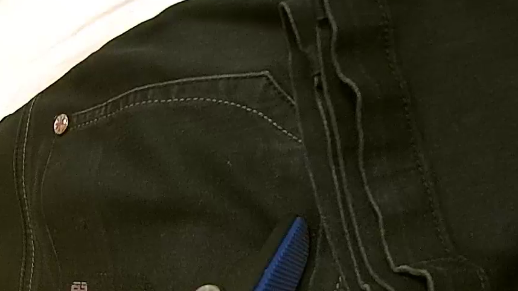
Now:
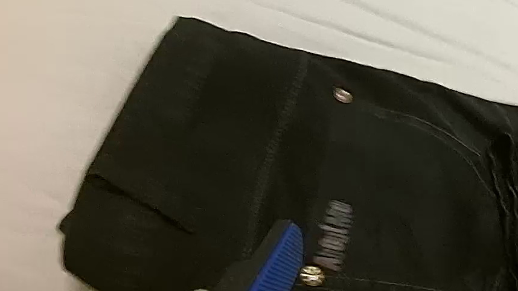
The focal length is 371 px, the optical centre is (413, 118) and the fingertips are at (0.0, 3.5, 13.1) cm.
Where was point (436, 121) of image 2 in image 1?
[171, 72]
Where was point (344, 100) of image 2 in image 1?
[60, 130]
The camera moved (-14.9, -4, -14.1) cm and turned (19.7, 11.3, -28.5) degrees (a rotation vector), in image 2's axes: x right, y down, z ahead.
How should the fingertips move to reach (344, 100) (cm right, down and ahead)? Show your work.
Same point in image 1: (60, 130)
Lens distortion: too large to triangulate
Estimated depth ≈ 24.5 cm
Right of the camera = (x − centre x) × depth ÷ focal length = (344 − 413) × 24.5 ÷ 371 = -4.6 cm
Down from the camera = (y − centre y) × depth ÷ focal length = (100 − 118) × 24.5 ÷ 371 = -1.2 cm
From the fingertips = (right, down, depth) − fingertips = (-4.6, -1.2, 24.5) − (0.0, 3.5, 13.1) = (-4.6, -4.7, 11.4) cm
Would closing now pinch that exact spot? no
